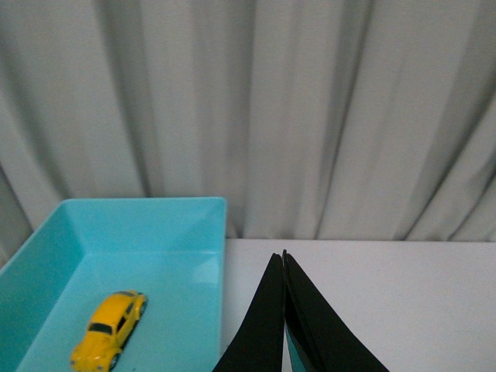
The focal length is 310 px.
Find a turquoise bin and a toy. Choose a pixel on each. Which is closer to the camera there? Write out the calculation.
Turquoise bin: pixel (97, 248), depth ≈ 49.2 cm
Toy: pixel (111, 325), depth ≈ 34.9 cm
Depths: 34.9 < 49.2
Closer: toy
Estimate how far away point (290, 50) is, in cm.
34.6
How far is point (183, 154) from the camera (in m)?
0.429
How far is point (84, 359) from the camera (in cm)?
32.9
